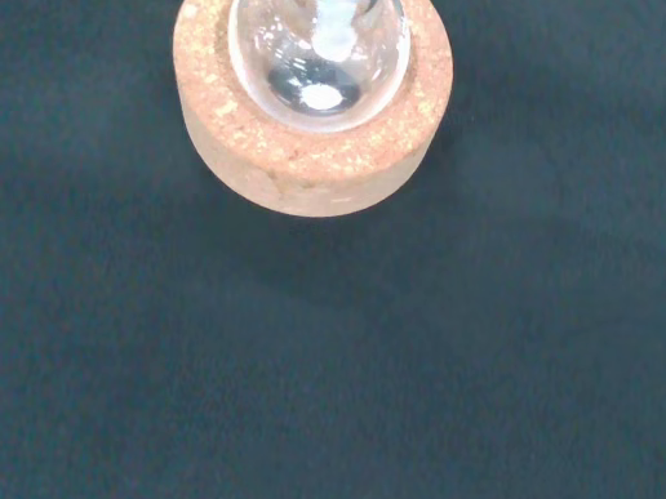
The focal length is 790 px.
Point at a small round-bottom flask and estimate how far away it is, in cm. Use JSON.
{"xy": [319, 36], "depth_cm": 20.3}
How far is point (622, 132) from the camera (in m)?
0.270
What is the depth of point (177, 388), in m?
0.214
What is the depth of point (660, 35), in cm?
28.6
